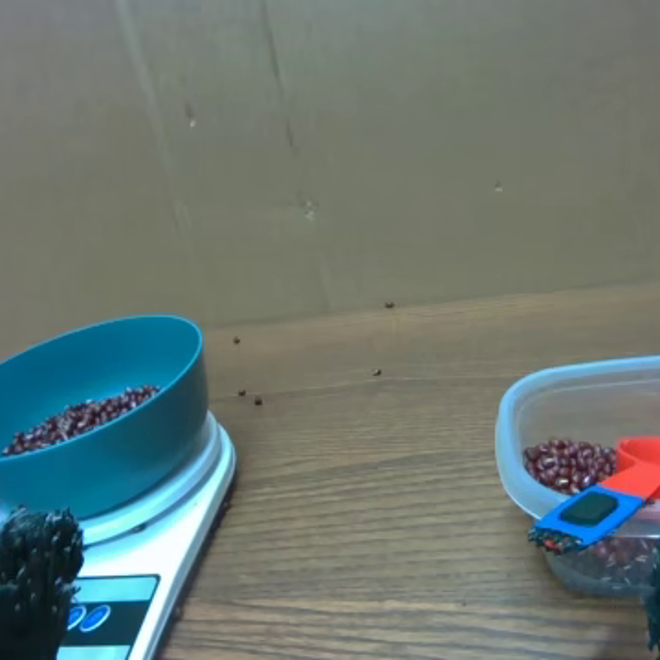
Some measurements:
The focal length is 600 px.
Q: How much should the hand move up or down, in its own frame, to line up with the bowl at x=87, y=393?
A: down: 0.160 m
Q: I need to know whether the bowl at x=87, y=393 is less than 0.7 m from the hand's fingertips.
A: yes
